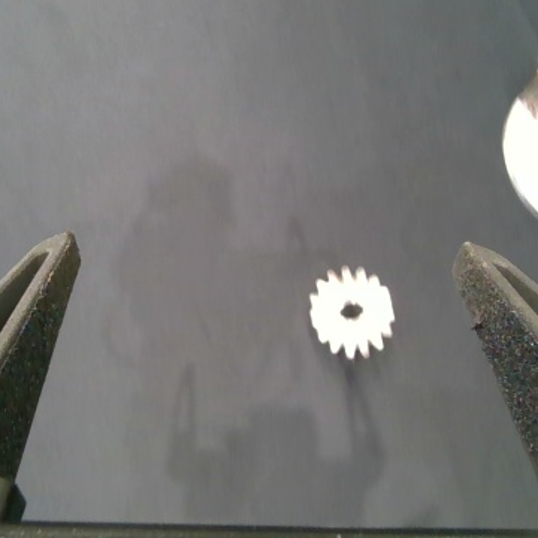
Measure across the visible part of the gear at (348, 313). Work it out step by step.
Actual size ≈ 5.0 cm
Endpoints: (311, 313), (393, 313)
Size in pixels = 393 - 311 = 82 px
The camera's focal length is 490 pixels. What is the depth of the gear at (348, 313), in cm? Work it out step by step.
Depth = focal length · actual size / size in pixels = 490 · 5.0 / 82 = 29.9 cm
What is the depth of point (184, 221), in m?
0.354
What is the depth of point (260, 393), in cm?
31.9
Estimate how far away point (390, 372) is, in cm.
31.6
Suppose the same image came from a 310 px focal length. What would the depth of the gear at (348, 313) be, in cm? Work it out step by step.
Depth = focal length · actual size / size in pixels = 310 · 5.0 / 82 = 18.9 cm
